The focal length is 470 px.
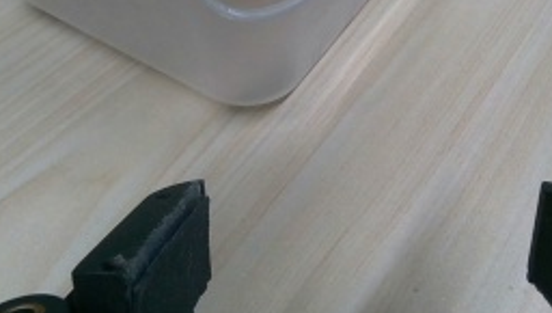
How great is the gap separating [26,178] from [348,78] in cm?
11.8

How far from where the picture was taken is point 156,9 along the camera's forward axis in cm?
14.5

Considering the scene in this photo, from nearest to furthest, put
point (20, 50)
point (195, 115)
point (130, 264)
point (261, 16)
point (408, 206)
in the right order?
point (130, 264) → point (261, 16) → point (408, 206) → point (195, 115) → point (20, 50)

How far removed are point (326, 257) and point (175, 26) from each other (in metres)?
0.084

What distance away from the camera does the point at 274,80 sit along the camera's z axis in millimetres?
160

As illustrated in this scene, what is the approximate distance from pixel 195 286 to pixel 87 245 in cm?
7.7

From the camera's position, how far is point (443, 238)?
0.145 m

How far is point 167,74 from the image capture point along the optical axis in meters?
0.181

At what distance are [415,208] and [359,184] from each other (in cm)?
2.0

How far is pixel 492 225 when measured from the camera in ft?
0.481

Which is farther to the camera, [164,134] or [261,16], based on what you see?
[164,134]

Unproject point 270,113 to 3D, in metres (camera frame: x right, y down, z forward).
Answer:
(-0.001, -0.016, 0.175)

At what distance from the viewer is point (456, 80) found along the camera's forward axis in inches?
7.13

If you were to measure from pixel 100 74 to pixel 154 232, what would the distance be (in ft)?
0.424

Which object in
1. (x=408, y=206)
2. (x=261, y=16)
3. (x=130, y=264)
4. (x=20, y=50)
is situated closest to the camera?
(x=130, y=264)

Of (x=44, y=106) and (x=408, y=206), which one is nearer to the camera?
(x=408, y=206)

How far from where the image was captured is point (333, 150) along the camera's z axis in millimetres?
166

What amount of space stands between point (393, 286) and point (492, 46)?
0.116m

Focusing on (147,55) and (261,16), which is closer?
(261,16)

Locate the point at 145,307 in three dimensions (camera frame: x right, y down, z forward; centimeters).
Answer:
(-1.8, 2.2, 6.8)

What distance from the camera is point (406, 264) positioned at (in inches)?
5.55

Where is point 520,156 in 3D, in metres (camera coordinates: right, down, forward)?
(0.089, 0.000, 0.161)

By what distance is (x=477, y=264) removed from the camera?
0.139 metres
